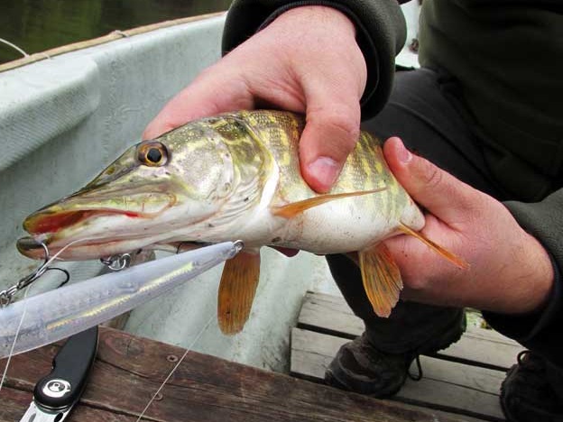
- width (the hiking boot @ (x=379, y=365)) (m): 0.113
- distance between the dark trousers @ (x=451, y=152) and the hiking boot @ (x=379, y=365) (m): 0.370
